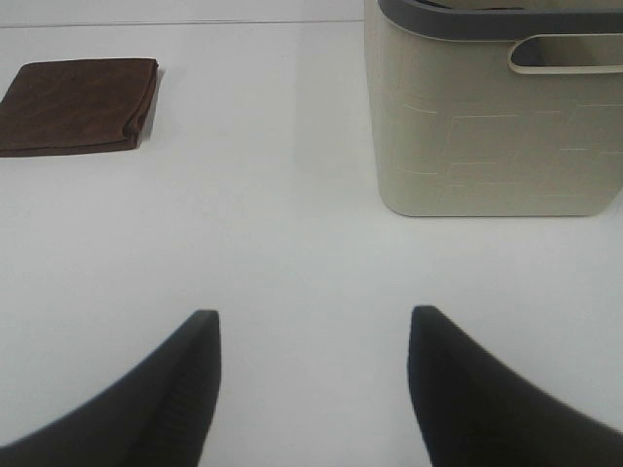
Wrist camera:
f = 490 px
### From this vantage point, how far off is the spot at pixel x=456, y=317? Answer in a sentence.
Seen from the camera, the spot at pixel x=456, y=317 lies at a depth of 38.8 cm.

### Using depth, how far is the spot at pixel x=160, y=163 from the spot at pixel x=505, y=75? Answer in a sentence.
distance from the spot at pixel x=160, y=163 to the spot at pixel x=505, y=75 is roughly 34.5 cm

### Is the spot at pixel x=505, y=112 or is the spot at pixel x=548, y=269 the farther one from the camera? Answer in a sentence.
Of the two, the spot at pixel x=505, y=112 and the spot at pixel x=548, y=269, the farther is the spot at pixel x=548, y=269.

### Need depth of the spot at pixel x=160, y=163 from the camera. Answer in a sentence.
The z-distance from the camera to the spot at pixel x=160, y=163 is 51.2 cm.

### What's the depth to the spot at pixel x=319, y=361? Use a full sentence.
The distance from the camera to the spot at pixel x=319, y=361 comes out to 36.7 cm.

### What depth does the camera see the spot at pixel x=505, y=75 at? Answer in a sentence.
In this image, the depth of the spot at pixel x=505, y=75 is roughly 32.4 cm.

